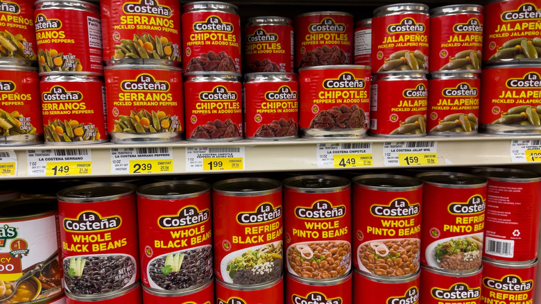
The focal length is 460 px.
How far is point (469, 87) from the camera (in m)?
0.507
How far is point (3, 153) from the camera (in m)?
0.457
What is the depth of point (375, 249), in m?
0.519
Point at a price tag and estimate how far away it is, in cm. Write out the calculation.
Location: (59, 162)
Edge pixels: (28, 163), (91, 161)
Span in pixels = sqrt((91 - 28)^2 + (163 - 161)^2) = 63 px
Actual span: about 6.4 cm
Depth = focal length * actual span / span in pixels = 460 * 6.4 / 63 = 46.7 cm
